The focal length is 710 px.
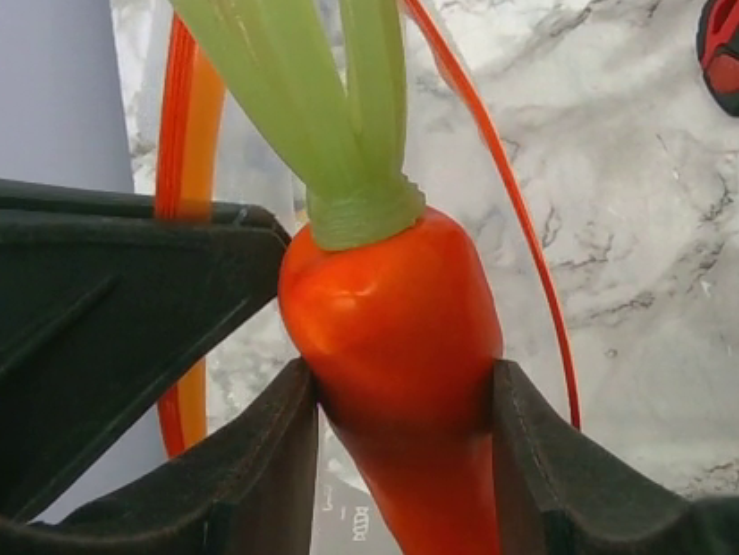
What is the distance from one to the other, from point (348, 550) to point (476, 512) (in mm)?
315

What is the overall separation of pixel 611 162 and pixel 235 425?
0.754ft

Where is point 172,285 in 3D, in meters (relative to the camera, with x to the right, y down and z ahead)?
(-0.038, 0.002, 0.142)

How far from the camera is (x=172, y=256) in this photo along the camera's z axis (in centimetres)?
14.1

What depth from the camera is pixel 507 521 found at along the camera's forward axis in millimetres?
107

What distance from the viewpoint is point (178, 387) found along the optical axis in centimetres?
14.9

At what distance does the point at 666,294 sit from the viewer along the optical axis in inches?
10.86

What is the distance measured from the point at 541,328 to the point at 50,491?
23.4 centimetres

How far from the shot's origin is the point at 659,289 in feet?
0.91

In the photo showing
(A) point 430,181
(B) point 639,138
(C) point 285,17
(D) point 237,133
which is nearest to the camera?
(C) point 285,17

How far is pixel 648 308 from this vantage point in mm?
282

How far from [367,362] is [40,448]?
6.6cm

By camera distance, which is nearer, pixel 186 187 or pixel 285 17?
pixel 285 17

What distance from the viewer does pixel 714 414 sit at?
264mm

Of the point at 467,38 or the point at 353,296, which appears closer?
the point at 353,296

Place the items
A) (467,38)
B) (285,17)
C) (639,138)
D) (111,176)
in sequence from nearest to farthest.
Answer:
(285,17), (639,138), (467,38), (111,176)

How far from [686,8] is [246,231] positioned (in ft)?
0.69

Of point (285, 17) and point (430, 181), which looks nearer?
point (285, 17)

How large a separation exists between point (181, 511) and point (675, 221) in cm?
24.5

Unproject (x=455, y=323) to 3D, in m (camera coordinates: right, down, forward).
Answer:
(0.016, 0.008, 0.126)

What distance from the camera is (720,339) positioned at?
0.26m

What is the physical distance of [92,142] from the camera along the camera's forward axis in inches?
26.26

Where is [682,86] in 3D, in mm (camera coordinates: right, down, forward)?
(122, -75, 264)
